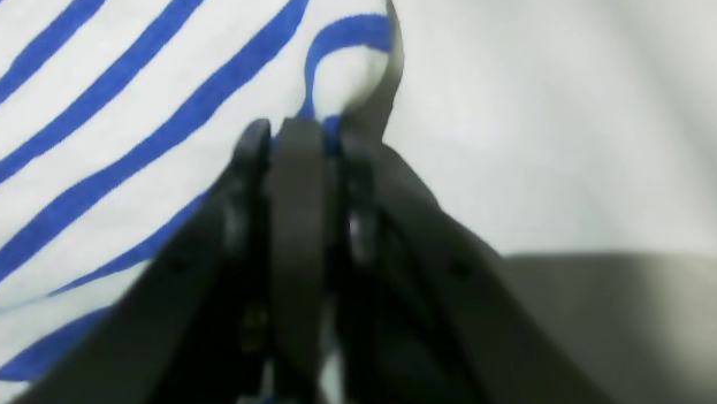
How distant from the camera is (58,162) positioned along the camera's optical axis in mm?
146

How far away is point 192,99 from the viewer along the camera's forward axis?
0.138 meters

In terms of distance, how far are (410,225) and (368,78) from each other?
41mm

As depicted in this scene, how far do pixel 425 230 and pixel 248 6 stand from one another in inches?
2.87

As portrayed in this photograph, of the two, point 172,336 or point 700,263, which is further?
point 700,263

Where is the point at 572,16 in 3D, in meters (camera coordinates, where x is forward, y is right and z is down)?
(0.117, 0.038, -0.033)

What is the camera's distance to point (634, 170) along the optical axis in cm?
11.5

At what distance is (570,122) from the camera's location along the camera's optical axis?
117 mm

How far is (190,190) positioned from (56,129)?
4.2cm

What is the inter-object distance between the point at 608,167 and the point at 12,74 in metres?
0.135

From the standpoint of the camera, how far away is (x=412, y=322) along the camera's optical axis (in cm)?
8.3

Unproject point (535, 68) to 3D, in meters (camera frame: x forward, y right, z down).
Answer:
(0.119, 0.032, -0.024)

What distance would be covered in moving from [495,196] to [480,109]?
16 millimetres

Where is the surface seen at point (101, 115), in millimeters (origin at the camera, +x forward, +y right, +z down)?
(144, -60, -20)

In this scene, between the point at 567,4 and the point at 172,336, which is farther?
the point at 567,4

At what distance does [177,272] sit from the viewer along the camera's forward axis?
82 millimetres

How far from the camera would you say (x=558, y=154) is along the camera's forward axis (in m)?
0.118

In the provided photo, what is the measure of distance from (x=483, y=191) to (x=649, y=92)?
33mm

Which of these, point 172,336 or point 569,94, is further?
point 569,94

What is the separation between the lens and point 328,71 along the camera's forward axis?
120 mm

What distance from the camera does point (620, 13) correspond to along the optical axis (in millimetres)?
115
